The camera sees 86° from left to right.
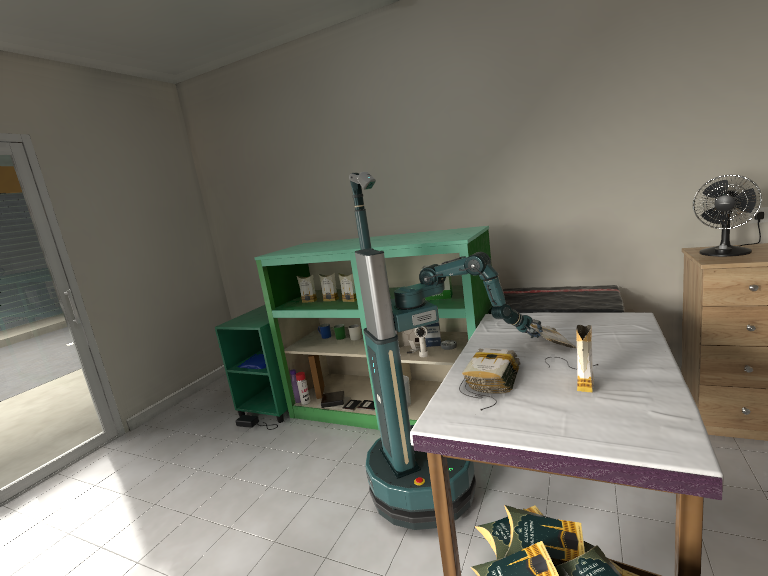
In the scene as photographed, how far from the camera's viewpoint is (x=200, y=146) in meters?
3.712

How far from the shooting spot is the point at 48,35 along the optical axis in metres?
2.458

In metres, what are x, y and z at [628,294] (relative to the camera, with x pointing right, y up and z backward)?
(1.532, -0.041, -2.570)

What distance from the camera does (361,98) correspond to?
296.1cm

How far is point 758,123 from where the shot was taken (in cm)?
210.9

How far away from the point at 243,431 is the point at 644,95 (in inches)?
129.56

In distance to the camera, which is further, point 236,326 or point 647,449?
point 236,326

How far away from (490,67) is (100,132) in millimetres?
2836

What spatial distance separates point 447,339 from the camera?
2752mm

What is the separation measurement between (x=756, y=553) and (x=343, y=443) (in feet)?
6.479

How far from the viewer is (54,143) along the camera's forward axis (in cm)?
279.6

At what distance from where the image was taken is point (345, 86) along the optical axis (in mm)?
2987

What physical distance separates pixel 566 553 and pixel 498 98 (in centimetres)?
243.9

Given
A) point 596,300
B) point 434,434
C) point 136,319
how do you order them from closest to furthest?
point 434,434
point 596,300
point 136,319

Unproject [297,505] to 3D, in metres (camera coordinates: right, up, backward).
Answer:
(-0.450, -1.132, -2.134)

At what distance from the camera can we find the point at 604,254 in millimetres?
2567

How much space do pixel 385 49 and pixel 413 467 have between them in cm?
262.0

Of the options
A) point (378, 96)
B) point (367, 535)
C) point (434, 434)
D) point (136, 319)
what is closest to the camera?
point (434, 434)

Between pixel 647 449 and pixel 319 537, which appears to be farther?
pixel 319 537

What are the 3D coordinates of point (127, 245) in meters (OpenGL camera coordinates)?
(-2.014, 0.334, -3.221)

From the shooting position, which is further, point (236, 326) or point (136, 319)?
point (136, 319)

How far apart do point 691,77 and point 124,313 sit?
4.002m

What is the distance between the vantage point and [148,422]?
328.3cm
